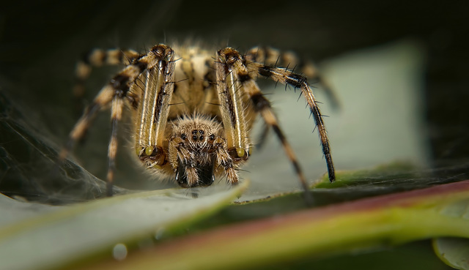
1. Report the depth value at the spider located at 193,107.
Seen from the camera, the spider located at 193,107 lies at a depth of 5 cm.
